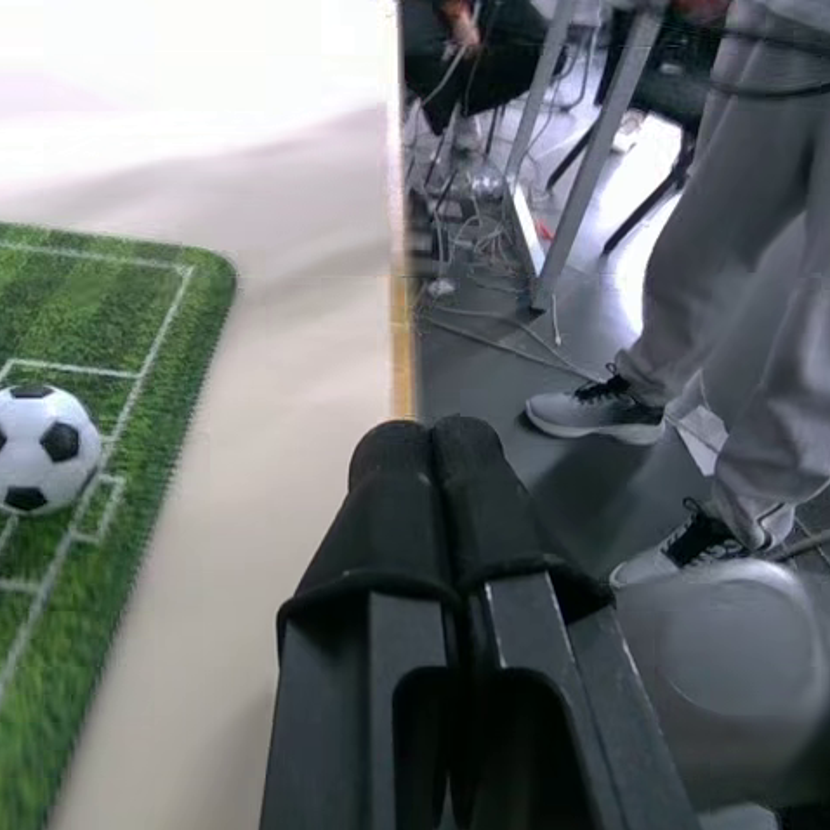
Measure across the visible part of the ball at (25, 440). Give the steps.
Physical size ≈ 2.4 cm
Edges: (0, 390), (59, 508)
Size in pixels = √((59 − 0)² + (508 − 390)²) = 132 px
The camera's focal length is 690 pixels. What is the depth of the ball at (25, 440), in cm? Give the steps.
Distance from the camera = focal length × physical size ÷ size in pixels = 690 × 2.4 ÷ 132 = 12.5 cm
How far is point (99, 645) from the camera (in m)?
0.111
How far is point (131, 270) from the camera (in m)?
0.196
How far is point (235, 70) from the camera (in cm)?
35.4
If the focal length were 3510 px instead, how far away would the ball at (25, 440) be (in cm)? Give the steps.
Distance from the camera = focal length × physical size ÷ size in pixels = 3510 × 2.4 ÷ 132 = 63.8 cm
